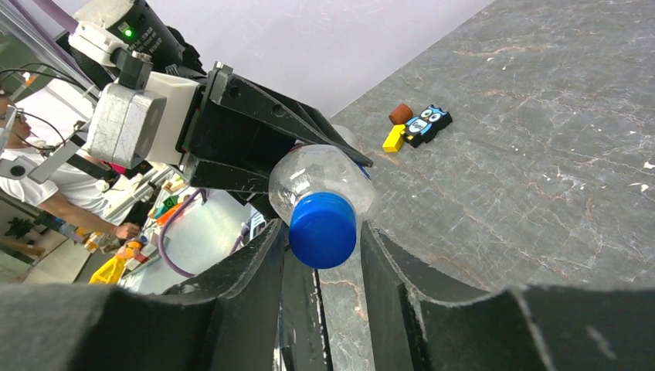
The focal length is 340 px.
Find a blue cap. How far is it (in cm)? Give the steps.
Location: (324, 224)
Endpoints: (322, 192), (322, 268)
Size in the image = 268 - 192 = 76 px
Actual size ~ 3.3 cm
Distance = focal length * actual size / size in the image = 340 * 3.3 / 76 = 14.8 cm
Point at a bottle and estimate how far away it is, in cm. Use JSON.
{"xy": [321, 200], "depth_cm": 14.8}
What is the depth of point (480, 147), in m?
0.426
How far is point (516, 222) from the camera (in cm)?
33.1
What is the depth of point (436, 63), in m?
0.637
